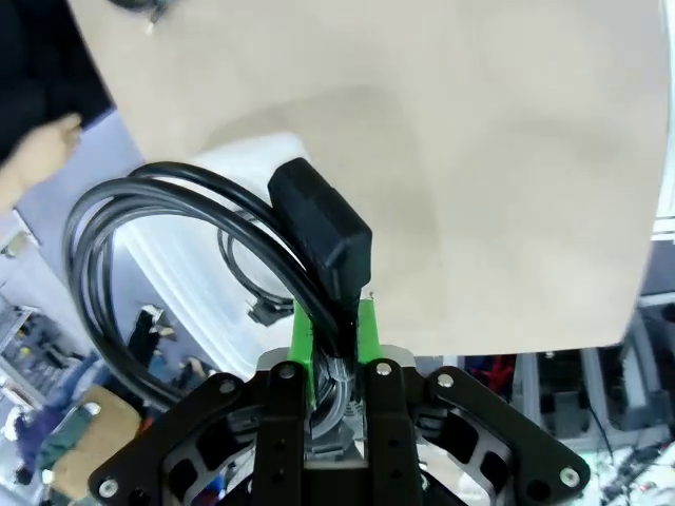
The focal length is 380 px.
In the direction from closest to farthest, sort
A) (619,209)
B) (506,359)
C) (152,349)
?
1. (619,209)
2. (506,359)
3. (152,349)

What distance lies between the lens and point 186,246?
1.468 ft

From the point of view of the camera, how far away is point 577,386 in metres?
1.329

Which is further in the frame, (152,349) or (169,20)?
(152,349)

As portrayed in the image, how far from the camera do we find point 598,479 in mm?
985

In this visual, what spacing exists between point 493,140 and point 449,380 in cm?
28.9

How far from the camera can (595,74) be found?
0.253m

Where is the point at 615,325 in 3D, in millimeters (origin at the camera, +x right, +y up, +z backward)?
(391, -93, -431)

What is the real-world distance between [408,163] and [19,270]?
3750 mm

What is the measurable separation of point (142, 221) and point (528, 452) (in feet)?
1.355

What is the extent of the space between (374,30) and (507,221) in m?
0.236

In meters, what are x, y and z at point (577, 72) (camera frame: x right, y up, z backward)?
(0.210, 0.163, -0.258)

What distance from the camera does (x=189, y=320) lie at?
17.73 inches

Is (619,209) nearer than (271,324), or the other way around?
(619,209)

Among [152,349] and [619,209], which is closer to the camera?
[619,209]

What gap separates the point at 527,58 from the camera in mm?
267

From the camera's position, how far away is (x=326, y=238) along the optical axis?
0.347ft

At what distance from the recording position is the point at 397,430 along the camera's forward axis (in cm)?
8.7

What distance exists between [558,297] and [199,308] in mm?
459

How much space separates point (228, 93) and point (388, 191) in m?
0.197

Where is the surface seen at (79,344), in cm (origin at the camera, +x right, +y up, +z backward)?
(-287.0, -95.1, -352.2)

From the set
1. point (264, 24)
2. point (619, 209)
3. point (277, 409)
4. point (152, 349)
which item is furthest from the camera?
point (152, 349)

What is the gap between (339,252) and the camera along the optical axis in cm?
10.3
